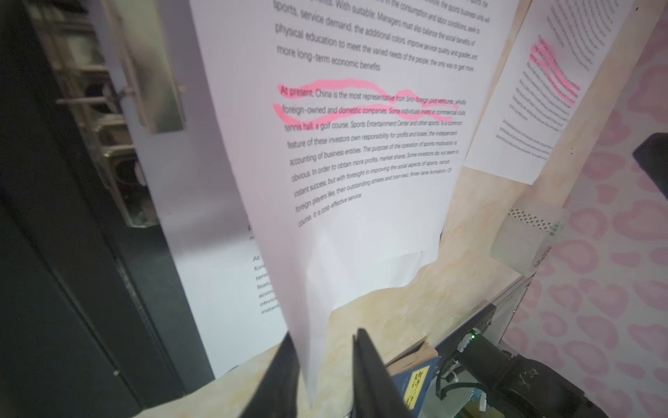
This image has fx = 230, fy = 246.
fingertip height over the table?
2.2 inches
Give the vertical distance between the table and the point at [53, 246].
0.0 inches
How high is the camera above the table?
4.1 inches
